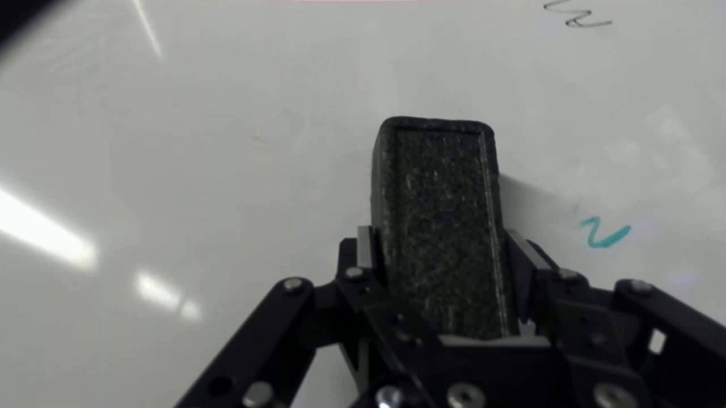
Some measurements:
Operator: The spot at (x=644, y=109) and the spot at (x=84, y=120): which is further from the camera? Answer in a sentence.
Robot: Of the pair the spot at (x=644, y=109) and the spot at (x=84, y=120), the one farther out is the spot at (x=644, y=109).
Operator: What's the z-distance of the spot at (x=631, y=343) from the camera, in mm? Answer in a sentence.
Robot: From the lens, the spot at (x=631, y=343) is about 118 mm away.
Operator: How far does the camera sit from the spot at (x=67, y=26), in mm? Answer in a sentence.
Robot: Relative to the camera, the spot at (x=67, y=26) sits at a depth of 207 mm.
Operator: Could you figure out which of the spot at (x=514, y=370) and the spot at (x=714, y=51) is farther away? Answer in a sentence.
Robot: Checking the spot at (x=514, y=370) against the spot at (x=714, y=51), the farther from the camera turns out to be the spot at (x=714, y=51).
Operator: What's the distance to the spot at (x=257, y=102) from the camera position, in mm? Answer in a sentence.
Robot: From where the picture was taken, the spot at (x=257, y=102) is about 205 mm away.
Operator: Straight-line distance, the spot at (x=644, y=109) to the spot at (x=257, y=102), in mm? Answer in a sentence.
Robot: The vector from the spot at (x=644, y=109) to the spot at (x=257, y=102) has a length of 226 mm.
